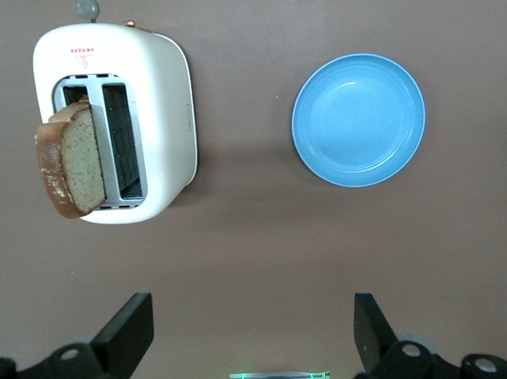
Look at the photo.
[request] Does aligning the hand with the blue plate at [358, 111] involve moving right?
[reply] Yes
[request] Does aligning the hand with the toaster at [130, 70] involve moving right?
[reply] No
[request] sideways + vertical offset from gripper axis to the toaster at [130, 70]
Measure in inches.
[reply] Left by 5.6 in, then up by 5.9 in
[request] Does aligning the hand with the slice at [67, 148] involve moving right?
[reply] No
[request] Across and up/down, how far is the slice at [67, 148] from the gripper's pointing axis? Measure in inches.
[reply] Left by 7.2 in, then up by 2.7 in
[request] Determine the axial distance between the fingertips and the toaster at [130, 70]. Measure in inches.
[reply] 8.0 in
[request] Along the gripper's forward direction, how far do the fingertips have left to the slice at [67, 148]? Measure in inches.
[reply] 6.2 in
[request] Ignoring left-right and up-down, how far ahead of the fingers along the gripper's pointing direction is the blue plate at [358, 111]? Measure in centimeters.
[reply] 36.8 cm
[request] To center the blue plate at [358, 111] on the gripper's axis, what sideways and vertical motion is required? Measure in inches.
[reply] Right by 5.3 in, then up by 4.7 in
